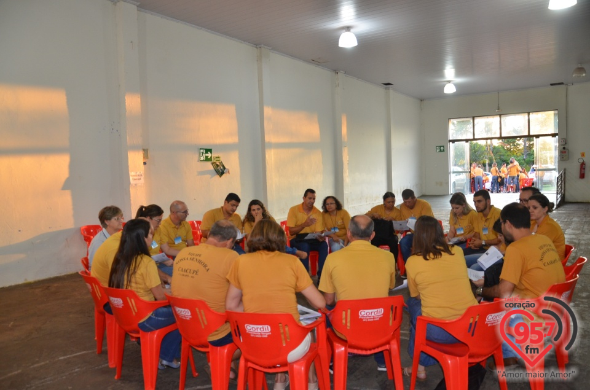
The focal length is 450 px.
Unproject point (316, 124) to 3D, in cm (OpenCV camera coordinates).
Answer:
(51, -170, 1077)

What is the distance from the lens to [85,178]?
6.13 meters

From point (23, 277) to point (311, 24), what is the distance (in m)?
5.81

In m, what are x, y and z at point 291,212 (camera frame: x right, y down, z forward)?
(-0.05, 0.23, 5.83)

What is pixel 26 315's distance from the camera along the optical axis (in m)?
4.49

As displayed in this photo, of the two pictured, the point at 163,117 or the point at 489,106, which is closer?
the point at 163,117

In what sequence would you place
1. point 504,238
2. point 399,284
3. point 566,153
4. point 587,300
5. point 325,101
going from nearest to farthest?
point 504,238, point 587,300, point 399,284, point 325,101, point 566,153

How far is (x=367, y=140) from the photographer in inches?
517

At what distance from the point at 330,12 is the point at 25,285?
5.83m

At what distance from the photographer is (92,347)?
371cm

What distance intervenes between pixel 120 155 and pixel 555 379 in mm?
5784

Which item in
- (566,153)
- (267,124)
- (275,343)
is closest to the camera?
(275,343)

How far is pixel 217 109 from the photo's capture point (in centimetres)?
805

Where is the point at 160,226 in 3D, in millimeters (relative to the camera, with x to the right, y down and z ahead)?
(-1441, 336, 4801)

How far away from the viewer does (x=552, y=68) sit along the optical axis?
11.9 meters

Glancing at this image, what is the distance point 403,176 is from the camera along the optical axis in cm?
1554

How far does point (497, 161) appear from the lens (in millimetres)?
19469

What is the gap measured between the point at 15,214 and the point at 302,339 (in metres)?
4.65

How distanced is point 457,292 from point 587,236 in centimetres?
712

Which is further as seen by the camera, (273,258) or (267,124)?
(267,124)

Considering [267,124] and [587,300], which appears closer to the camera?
[587,300]

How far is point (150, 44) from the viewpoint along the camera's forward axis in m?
6.86

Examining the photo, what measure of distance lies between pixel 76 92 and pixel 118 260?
394 centimetres
